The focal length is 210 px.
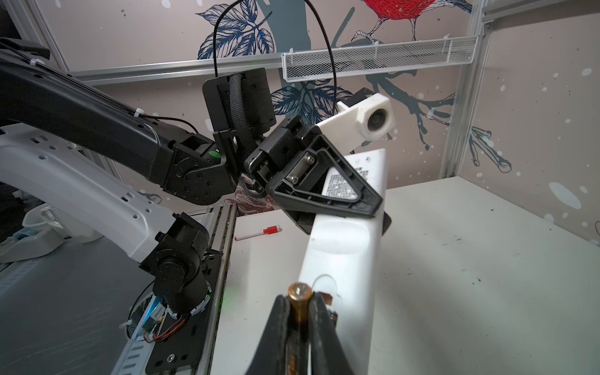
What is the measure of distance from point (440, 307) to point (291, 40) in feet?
1.96

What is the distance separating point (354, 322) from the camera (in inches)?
4.14

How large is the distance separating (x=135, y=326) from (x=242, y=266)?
190 mm

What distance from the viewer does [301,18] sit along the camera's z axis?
0.51m

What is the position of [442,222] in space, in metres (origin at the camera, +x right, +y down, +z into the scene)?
(0.335, 0.085, 0.493)

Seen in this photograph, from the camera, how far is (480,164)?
0.63m

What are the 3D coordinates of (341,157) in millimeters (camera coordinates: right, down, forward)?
(33, -19, 162)

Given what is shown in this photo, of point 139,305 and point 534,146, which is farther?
point 534,146

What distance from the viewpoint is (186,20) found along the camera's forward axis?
473 millimetres

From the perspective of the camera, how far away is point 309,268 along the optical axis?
5.18 inches

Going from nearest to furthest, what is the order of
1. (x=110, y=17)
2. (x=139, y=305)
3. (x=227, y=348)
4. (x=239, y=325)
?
1. (x=227, y=348)
2. (x=239, y=325)
3. (x=139, y=305)
4. (x=110, y=17)

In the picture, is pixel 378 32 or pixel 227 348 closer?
pixel 227 348

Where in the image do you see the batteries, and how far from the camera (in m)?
[300, 294], 0.090 m

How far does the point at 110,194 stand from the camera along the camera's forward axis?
267 millimetres

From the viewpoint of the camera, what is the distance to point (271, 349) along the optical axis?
0.06 meters

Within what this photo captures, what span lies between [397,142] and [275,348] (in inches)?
27.90

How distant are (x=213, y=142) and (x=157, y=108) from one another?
36.1 cm

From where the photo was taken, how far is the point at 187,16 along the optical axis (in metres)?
0.47
